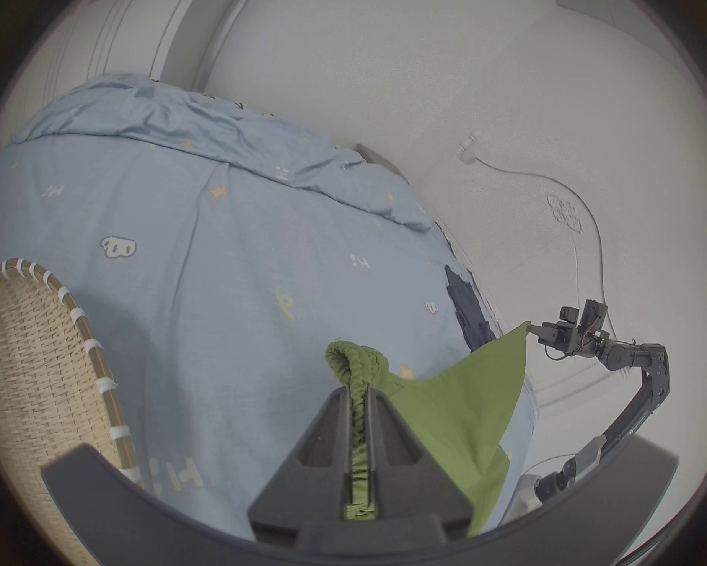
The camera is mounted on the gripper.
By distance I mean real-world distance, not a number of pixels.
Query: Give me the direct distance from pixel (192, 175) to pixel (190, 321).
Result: 11.1 inches
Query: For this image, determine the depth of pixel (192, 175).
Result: 10.8 inches
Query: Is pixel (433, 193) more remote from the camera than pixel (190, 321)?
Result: yes
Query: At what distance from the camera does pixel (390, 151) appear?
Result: 56.3 inches
